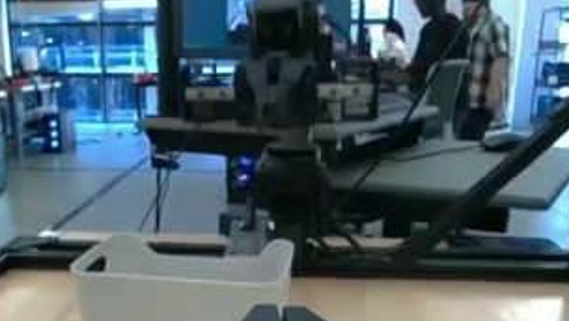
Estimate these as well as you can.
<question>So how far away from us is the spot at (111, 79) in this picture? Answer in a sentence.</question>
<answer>It's about 17.8 ft away.</answer>
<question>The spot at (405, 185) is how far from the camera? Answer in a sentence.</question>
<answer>I'd estimate 3.3 ft.</answer>
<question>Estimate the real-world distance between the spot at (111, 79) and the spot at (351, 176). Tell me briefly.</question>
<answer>Roughly 15.5 ft.</answer>
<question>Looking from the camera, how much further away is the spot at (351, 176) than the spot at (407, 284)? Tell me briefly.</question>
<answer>Around 1.1 ft, I think.</answer>
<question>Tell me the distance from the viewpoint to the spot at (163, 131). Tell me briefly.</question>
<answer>Around 4.0 ft.</answer>
